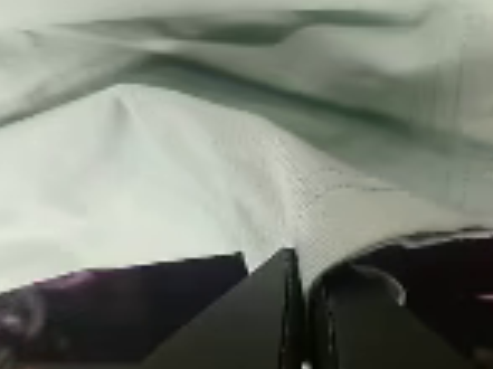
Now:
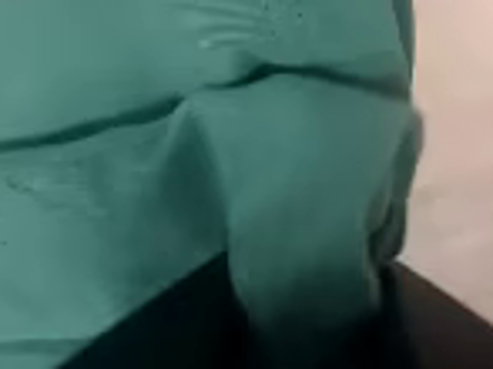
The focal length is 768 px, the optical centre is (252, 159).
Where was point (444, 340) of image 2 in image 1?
on the gripper
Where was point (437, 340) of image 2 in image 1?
on the gripper
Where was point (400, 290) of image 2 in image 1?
on the gripper
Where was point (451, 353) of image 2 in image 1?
on the gripper
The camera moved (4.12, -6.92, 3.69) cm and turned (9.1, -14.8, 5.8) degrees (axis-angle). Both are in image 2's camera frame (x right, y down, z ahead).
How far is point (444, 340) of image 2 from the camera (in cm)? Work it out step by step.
Match in image 1: it moves with the camera, so can't triangulate
Estimated depth: about 11.9 cm
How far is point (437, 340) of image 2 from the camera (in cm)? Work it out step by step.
Match in image 1: it moves with the camera, so can't triangulate
Estimated depth: about 11.9 cm
